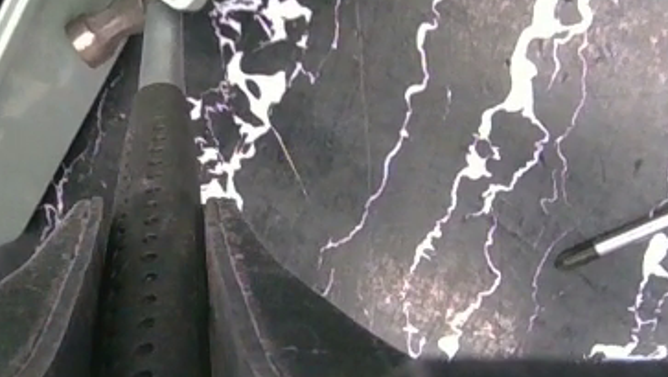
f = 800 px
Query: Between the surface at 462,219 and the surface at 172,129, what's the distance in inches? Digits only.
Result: 6.9
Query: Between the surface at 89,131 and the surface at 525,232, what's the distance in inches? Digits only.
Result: 7.5
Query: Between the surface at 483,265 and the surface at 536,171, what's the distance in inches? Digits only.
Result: 1.6
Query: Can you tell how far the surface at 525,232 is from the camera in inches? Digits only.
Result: 12.4
